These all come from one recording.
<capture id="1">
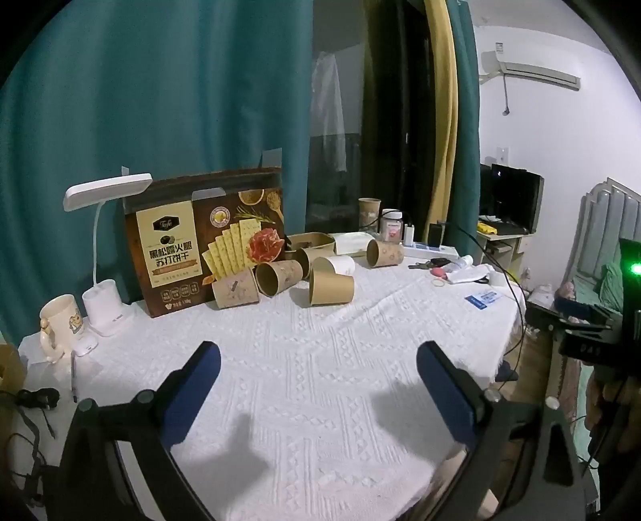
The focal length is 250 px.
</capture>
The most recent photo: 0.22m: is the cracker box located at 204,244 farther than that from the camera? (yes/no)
Yes
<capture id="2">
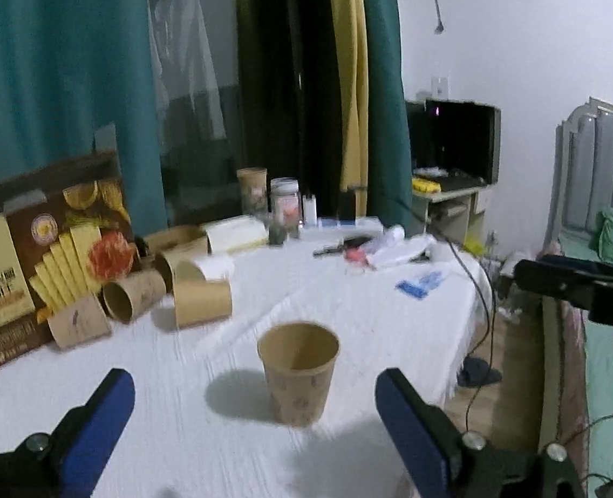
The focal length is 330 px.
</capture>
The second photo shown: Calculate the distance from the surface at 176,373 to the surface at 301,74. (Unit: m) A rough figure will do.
roughly 1.18m
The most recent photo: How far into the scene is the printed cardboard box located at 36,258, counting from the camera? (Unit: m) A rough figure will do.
Somewhere near 0.36m.
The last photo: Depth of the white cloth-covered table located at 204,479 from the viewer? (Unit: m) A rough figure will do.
About 0.23m.
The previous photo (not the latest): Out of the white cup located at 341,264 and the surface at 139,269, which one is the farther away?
I think the white cup located at 341,264.
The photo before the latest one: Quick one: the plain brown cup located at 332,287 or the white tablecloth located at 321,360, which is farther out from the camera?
The plain brown cup is further away.
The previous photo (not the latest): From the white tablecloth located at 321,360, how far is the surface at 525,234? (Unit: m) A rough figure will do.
Around 1.75m, point to point.
